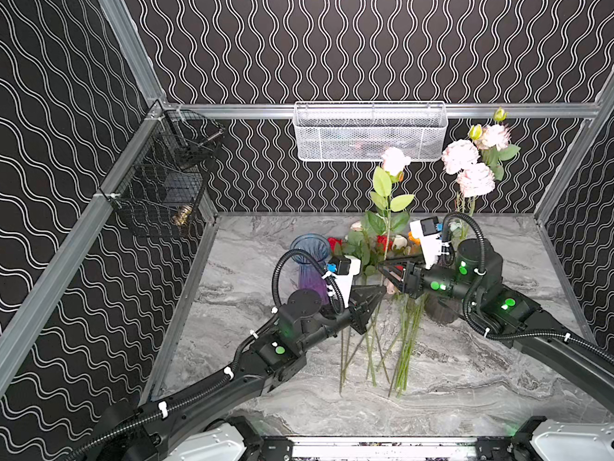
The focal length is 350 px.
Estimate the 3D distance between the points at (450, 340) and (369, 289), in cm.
37.2
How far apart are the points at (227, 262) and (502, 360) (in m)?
0.85
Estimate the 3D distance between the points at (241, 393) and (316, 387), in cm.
37.1
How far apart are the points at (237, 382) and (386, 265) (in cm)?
34.6
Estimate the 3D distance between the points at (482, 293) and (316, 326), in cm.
27.5
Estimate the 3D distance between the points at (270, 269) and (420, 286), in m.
0.59
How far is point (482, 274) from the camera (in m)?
0.53
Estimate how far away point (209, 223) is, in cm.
126.3
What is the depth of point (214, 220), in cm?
123.9
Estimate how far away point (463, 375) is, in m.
0.87
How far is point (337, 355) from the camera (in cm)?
90.5
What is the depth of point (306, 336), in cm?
58.5
